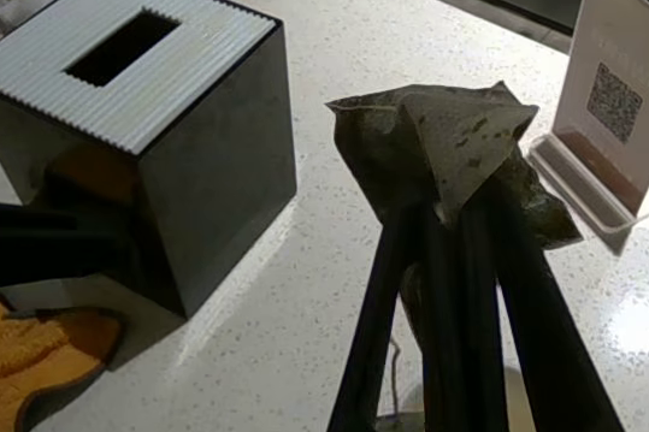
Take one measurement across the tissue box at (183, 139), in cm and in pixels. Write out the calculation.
Physical span ≈ 19.4 cm
Endpoints: (37, 13), (273, 217)
Apparent span = √((273 − 37)² + (217 − 13)²) = 312 px
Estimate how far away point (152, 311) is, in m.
0.509
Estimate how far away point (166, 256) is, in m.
0.450
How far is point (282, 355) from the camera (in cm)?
48.9
